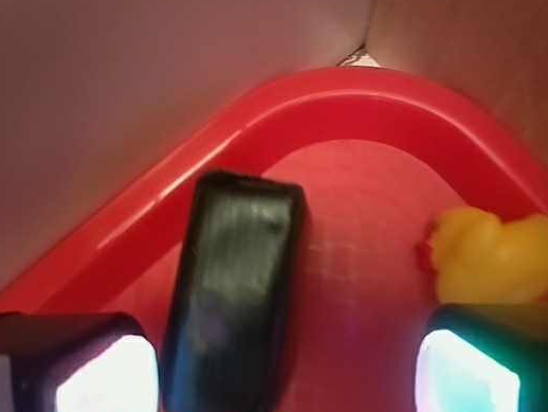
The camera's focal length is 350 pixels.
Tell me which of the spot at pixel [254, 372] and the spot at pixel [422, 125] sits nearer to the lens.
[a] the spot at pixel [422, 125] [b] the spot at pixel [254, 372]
b
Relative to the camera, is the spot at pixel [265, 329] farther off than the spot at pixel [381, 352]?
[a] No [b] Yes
a
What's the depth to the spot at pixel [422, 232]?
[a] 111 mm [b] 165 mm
a
